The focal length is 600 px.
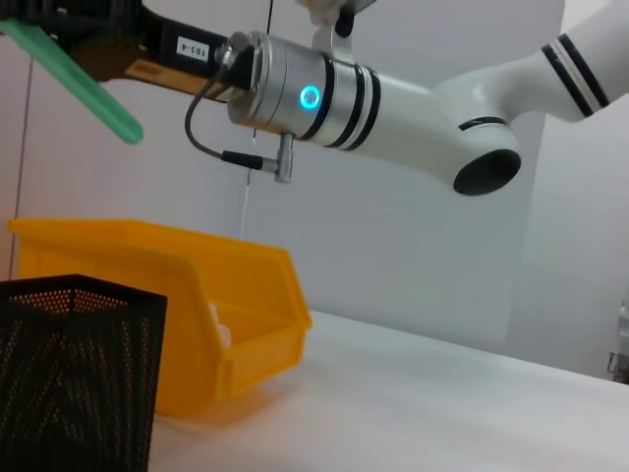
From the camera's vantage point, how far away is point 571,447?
0.49 metres

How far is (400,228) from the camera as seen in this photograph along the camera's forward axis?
2.742 ft

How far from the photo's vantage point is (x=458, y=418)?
1.722 ft

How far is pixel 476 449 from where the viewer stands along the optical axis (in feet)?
1.52

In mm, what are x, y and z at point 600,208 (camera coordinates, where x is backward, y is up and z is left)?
(-2318, 114, -1123)

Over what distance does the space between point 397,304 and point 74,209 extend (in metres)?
0.45

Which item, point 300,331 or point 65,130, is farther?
point 65,130

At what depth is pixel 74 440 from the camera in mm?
289

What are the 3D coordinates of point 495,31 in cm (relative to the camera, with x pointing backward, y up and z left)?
(-78.2, 26.8, -24.3)

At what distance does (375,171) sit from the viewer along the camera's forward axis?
0.84 meters

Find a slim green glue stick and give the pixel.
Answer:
[84,84]

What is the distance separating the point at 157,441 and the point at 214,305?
16.7 centimetres

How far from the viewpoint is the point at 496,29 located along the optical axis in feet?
2.56

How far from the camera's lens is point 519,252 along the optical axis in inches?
30.76

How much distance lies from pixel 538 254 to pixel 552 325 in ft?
0.95

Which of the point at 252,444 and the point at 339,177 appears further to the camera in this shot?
the point at 339,177

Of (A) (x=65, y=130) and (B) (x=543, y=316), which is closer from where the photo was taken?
(A) (x=65, y=130)

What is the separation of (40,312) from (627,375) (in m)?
2.36
